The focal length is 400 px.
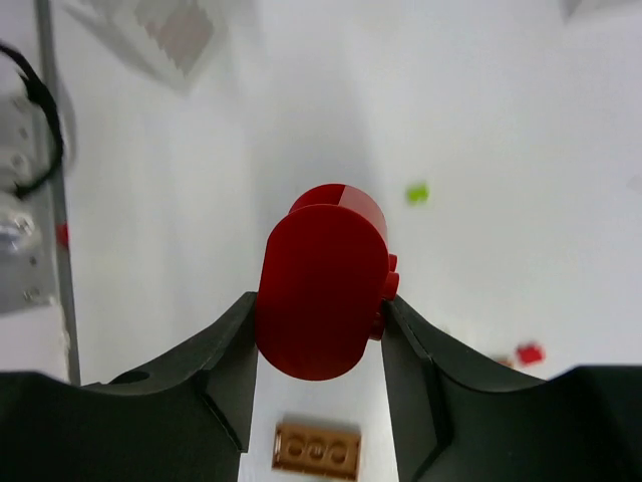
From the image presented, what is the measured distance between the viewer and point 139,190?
345 mm

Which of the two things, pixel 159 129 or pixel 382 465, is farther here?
pixel 159 129

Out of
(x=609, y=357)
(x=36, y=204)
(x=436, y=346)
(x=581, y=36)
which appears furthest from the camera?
(x=36, y=204)

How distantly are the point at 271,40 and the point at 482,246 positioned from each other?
253 mm

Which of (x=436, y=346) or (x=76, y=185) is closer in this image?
(x=436, y=346)

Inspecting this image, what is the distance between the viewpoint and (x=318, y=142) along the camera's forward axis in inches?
12.98

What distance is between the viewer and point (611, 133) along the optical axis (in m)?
0.301

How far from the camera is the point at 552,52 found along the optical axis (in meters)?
0.316

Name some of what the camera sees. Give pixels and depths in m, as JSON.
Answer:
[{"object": "white basket", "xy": [166, 30], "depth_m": 0.295}, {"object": "large red lego", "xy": [323, 286], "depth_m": 0.121}, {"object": "orange-brown brick", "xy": [317, 449], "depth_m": 0.287}]

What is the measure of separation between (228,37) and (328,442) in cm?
35.1

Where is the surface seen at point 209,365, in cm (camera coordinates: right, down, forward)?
(-2.5, 2.5, 8.2)

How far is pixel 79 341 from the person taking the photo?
1.090 ft

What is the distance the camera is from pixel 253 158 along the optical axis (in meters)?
0.335

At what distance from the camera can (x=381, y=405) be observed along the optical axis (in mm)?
294

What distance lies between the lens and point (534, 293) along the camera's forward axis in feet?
0.959

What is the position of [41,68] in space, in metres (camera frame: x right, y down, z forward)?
(-0.272, -0.168, 0.371)

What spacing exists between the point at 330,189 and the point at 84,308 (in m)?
0.298

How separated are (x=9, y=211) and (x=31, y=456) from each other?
377 mm
